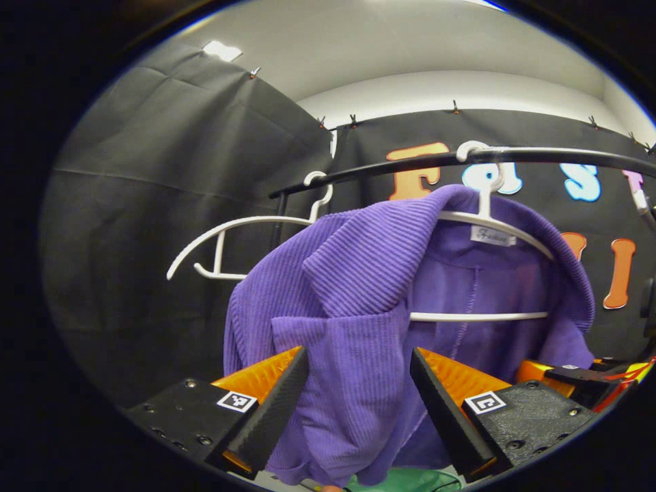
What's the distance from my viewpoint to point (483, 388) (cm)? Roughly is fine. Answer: 6
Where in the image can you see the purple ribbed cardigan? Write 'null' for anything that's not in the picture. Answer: (350, 307)
